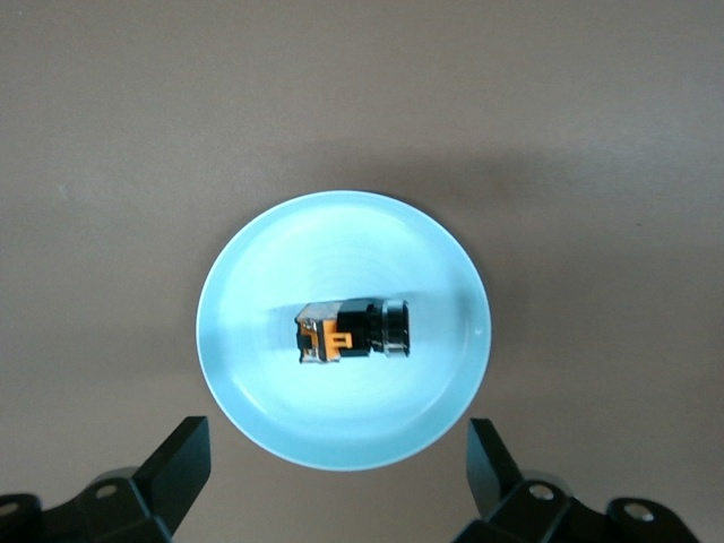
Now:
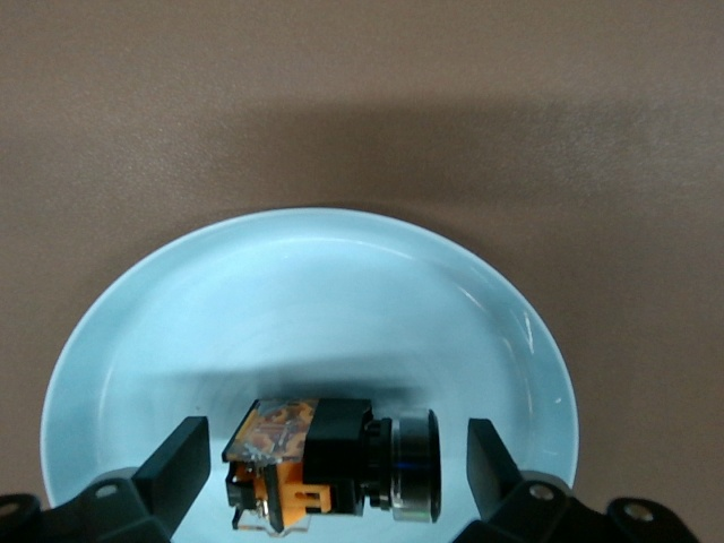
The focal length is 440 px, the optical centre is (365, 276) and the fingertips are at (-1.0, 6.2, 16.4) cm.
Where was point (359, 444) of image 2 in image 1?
[366, 314]
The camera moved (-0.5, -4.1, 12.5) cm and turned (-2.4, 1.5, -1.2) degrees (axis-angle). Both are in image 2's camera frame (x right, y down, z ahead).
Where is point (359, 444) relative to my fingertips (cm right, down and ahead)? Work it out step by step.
Same point in image 1: (366, 314)
Lens distortion: small
Without the rotation = (366, 314) rotated by (2.4, -1.5, 1.2) degrees = (354, 295)
Disparity in y = 295 − 444 = -149 px
Pixels from centre = 295 − 276 = 19 px
Depth = (focal length × move down − pixels from centre × move ahead) ÷ disparity = (440 × (-4.1) − 19 × 12.5) ÷ (-149) = (-1804 − 237.5) ÷ (-149) = -2041.5 ÷ (-149) = 13.7 cm
Right of the camera = (x − centre x) × depth ÷ focal length = (359 − 365) × 13.7 ÷ 440 = -0.2 cm
Down from the camera = (y − centre y) × depth ÷ focal length = (444 − 276) × 13.7 ÷ 440 = 5.2 cm
Offset = (right, down, depth) − fingertips = (-0.2, 5.2, 13.7) − (-1.0, 6.2, 16.4) = (0.8, -1.0, -2.7) cm
If I closed now, would that point be between the fingertips? maybe
